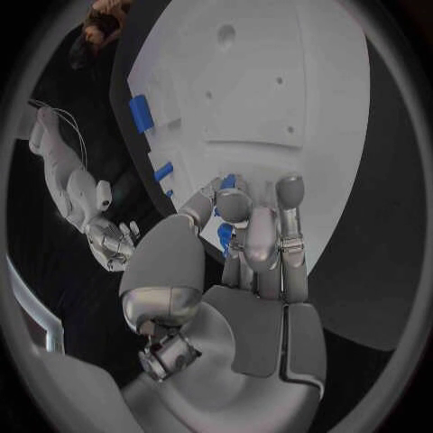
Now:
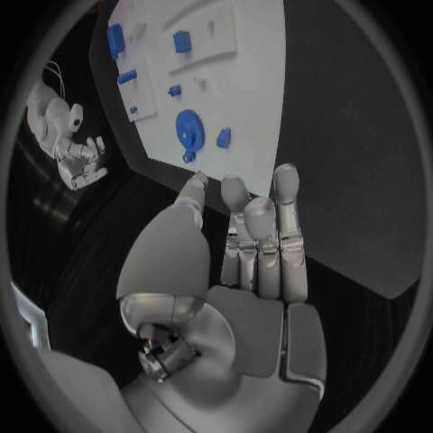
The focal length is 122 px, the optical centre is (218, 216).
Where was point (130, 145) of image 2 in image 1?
[161, 204]
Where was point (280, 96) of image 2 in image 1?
[322, 246]
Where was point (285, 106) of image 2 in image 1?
[323, 250]
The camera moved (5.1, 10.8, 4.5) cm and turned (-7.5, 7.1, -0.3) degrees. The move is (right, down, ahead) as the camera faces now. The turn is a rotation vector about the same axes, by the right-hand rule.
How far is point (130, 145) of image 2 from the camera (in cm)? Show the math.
In image 1: (161, 204)
Lens distortion: too large to triangulate
Depth by eye ≈ 32.6 cm
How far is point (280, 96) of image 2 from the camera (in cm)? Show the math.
In image 1: (322, 246)
Lens distortion: too large to triangulate
Depth by eye ≈ 8.7 cm
